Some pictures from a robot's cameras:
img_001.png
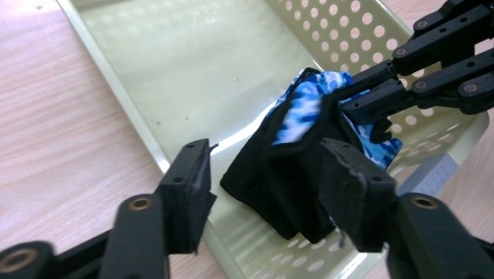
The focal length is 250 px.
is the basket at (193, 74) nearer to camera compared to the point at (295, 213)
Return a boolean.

False

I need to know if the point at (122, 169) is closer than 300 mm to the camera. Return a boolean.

True

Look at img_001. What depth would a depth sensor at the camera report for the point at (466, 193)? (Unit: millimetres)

I'd estimate 250 mm.

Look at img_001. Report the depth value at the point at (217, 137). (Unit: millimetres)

It's 206 mm away.

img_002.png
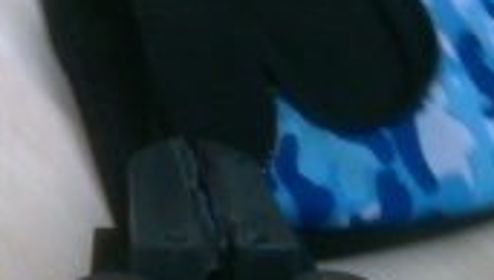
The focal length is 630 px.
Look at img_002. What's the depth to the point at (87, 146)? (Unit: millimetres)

It's roughly 109 mm from the lens.

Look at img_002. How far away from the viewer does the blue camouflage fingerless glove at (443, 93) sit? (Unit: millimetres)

Depth: 123 mm.

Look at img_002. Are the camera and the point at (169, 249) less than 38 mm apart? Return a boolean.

False

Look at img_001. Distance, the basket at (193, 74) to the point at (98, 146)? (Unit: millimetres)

They're about 96 mm apart.

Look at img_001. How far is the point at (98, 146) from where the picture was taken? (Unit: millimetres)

181 mm from the camera.

